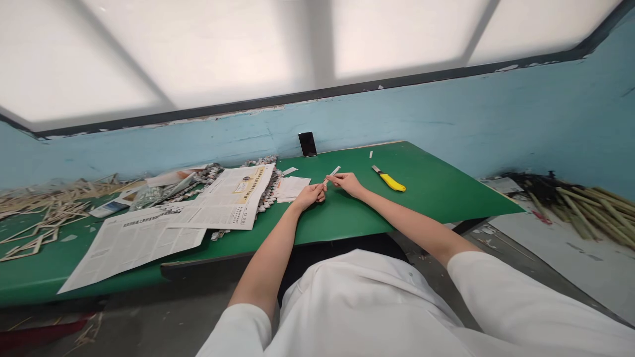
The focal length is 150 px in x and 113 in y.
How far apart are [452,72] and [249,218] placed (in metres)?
1.14

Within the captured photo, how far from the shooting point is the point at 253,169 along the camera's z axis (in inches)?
28.84

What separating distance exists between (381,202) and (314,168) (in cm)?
39.2

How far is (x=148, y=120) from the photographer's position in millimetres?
666

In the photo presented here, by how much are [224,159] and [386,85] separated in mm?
956

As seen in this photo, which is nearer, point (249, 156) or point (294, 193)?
point (294, 193)

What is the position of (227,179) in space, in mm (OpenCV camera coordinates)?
(-393, 8, 699)

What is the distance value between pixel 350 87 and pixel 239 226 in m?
0.85

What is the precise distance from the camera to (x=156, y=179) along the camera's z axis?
2.421 feet

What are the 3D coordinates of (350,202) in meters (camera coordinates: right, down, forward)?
(0.128, 0.113, 0.538)

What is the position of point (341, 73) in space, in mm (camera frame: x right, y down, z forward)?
(108, -558, 612)

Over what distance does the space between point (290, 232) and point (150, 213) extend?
1.867 ft

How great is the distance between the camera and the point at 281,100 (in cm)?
66.7

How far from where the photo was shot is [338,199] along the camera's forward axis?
0.56 meters

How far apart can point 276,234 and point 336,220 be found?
19.4 centimetres

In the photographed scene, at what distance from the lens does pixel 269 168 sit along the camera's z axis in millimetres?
683

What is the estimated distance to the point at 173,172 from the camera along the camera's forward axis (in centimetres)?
77.4

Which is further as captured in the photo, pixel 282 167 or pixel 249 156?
pixel 249 156

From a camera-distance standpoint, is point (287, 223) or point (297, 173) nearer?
point (287, 223)

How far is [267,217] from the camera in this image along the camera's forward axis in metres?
0.53

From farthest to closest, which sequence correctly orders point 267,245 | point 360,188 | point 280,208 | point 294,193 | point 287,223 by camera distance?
point 294,193
point 280,208
point 360,188
point 287,223
point 267,245

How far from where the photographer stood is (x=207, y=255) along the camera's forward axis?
0.46 metres

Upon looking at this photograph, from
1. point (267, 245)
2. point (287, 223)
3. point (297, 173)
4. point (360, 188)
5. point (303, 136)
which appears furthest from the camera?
point (303, 136)
